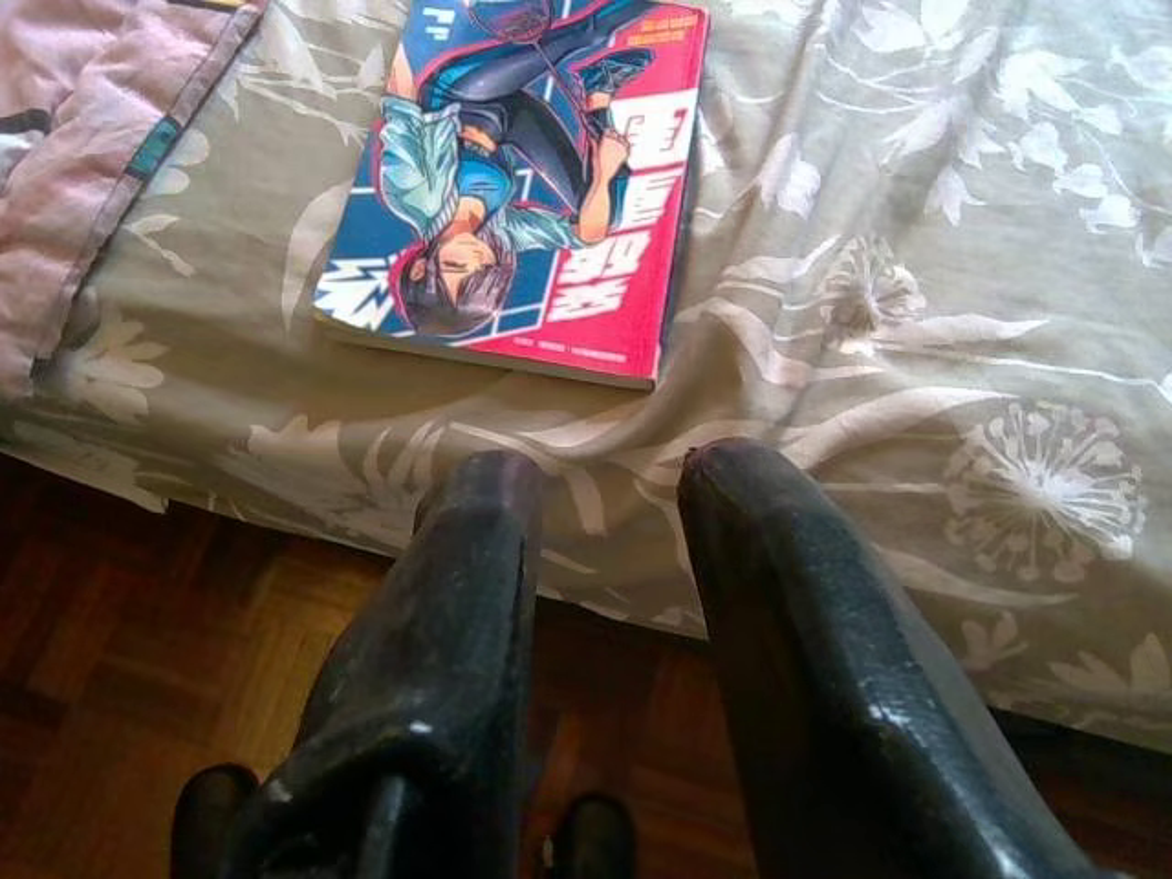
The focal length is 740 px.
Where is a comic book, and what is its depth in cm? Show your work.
Pixel: (510, 227)
Edge pixels: (365, 149), (682, 200)
Span in the image = sqrt((682 - 365)^2 + (200 - 149)^2) = 321 px
Actual span: about 14.6 cm
Distance = focal length * actual span / span in the image = 740 * 14.6 / 321 = 33.7 cm
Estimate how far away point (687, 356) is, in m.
0.314
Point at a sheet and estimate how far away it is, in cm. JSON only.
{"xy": [925, 306], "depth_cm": 34.0}
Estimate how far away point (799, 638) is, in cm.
6.2
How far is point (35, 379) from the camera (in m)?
0.335
